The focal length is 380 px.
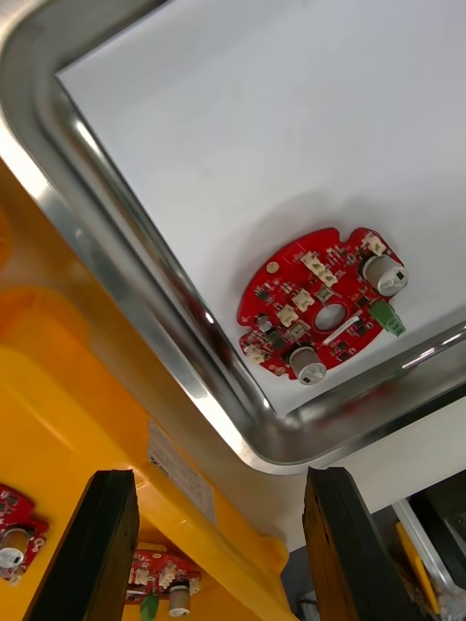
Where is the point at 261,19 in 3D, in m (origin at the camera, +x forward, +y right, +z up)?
(0.152, 0.015, 0.113)

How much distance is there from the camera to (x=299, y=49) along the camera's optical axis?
6.20 inches

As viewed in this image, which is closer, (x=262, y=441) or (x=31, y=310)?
(x=31, y=310)

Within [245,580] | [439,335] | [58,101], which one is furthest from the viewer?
[439,335]

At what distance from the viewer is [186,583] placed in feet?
0.94

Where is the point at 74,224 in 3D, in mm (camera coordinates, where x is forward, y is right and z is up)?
(148, -58, 30)

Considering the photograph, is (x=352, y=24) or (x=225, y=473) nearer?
(x=352, y=24)

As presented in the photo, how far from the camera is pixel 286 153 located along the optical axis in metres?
0.17

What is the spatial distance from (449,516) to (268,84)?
0.57 metres

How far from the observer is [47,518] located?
0.25 metres

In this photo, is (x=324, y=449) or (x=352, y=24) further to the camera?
(x=324, y=449)

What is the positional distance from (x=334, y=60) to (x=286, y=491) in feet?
0.87

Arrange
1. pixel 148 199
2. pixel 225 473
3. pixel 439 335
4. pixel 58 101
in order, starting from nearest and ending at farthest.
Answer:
pixel 58 101 → pixel 148 199 → pixel 439 335 → pixel 225 473

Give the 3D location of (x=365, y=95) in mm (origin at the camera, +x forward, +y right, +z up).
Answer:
(168, 63, 92)

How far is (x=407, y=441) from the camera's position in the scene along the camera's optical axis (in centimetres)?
27.1

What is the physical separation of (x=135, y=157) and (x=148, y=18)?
0.05 metres

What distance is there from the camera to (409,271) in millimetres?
208

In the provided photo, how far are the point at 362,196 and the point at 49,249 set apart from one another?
6.06 inches

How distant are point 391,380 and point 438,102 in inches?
5.89

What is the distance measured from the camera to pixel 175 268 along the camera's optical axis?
0.19 meters

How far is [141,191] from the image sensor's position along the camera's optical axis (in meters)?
0.17

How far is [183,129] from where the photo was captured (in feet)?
0.54

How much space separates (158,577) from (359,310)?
237mm
